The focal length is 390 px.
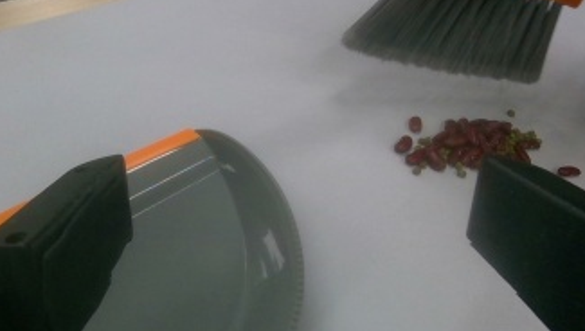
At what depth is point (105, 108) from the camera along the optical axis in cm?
24.6

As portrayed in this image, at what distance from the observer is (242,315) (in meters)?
0.171

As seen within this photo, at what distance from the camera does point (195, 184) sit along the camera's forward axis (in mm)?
212

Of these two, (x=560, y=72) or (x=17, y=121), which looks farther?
(x=560, y=72)

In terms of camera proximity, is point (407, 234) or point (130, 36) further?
point (130, 36)

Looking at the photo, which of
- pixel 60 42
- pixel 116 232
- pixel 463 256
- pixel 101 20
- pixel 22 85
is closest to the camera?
pixel 116 232

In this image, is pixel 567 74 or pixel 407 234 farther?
pixel 567 74

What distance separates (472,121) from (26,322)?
28.2cm

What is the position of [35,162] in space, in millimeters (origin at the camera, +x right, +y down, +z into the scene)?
(-148, -1, 210)

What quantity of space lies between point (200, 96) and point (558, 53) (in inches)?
12.75

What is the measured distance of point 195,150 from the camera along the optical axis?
224 mm

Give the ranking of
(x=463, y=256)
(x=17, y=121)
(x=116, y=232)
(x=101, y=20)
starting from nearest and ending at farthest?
(x=116, y=232), (x=463, y=256), (x=17, y=121), (x=101, y=20)

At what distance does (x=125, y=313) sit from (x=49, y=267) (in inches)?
4.59

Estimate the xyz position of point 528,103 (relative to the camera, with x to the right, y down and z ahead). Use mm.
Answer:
(177, -47, 307)

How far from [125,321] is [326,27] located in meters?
0.287

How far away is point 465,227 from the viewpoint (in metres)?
0.220

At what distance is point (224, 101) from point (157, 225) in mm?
106

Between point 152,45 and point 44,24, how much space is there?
99 millimetres

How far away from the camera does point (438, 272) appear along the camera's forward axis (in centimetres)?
20.0

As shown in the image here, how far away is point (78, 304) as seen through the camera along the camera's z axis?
0.069m

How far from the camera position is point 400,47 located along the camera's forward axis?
24.9 cm

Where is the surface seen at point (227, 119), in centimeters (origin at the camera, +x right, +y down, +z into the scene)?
(-4.3, -3.0, 25.4)

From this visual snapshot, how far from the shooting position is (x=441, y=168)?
247mm
